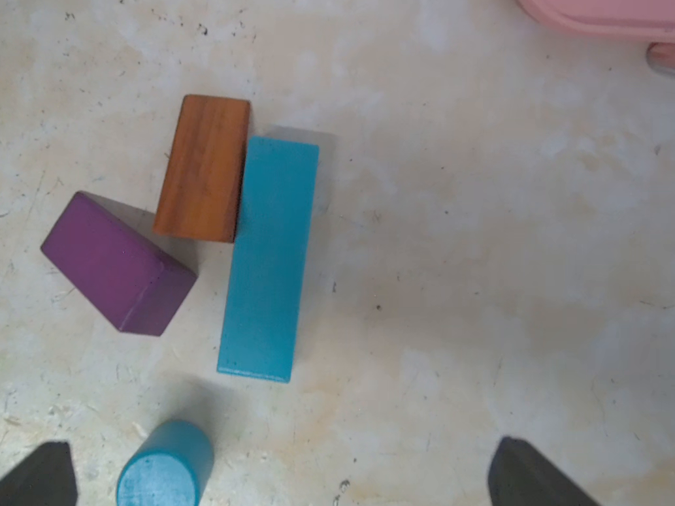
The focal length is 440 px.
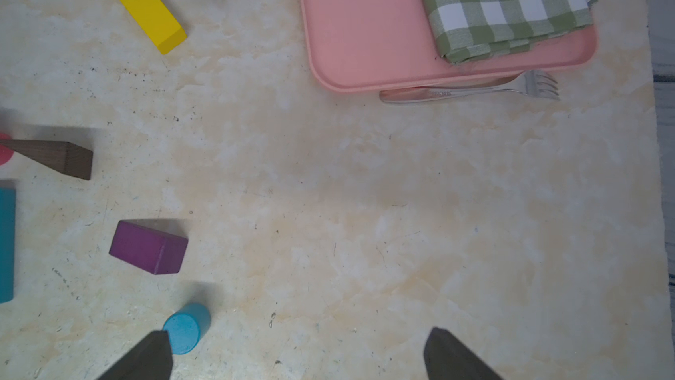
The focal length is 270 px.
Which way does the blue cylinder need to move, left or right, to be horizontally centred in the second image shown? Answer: right
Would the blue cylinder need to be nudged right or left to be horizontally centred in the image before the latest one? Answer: right
